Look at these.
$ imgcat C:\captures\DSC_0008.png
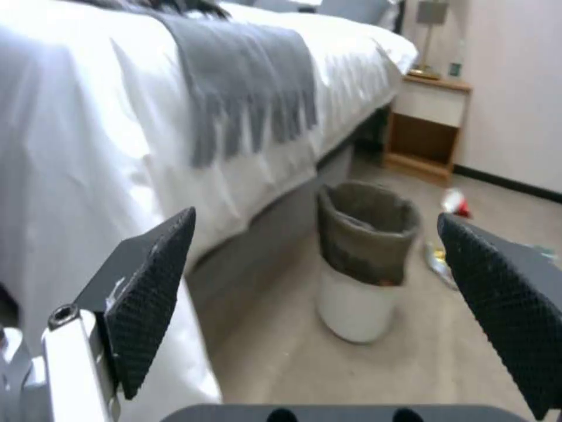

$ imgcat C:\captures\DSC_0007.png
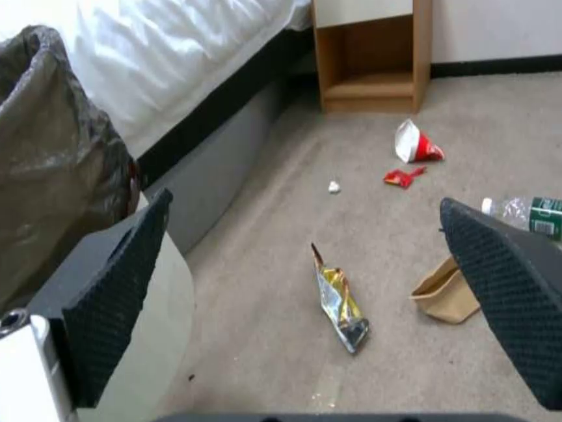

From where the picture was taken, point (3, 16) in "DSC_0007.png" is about 0.5 m away.
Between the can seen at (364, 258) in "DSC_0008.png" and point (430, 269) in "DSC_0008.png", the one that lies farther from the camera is point (430, 269) in "DSC_0008.png".
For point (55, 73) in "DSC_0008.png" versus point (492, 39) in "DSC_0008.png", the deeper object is point (492, 39) in "DSC_0008.png".
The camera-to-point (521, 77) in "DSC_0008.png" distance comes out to 1.6 m.
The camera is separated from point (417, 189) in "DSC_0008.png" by 1.6 m.
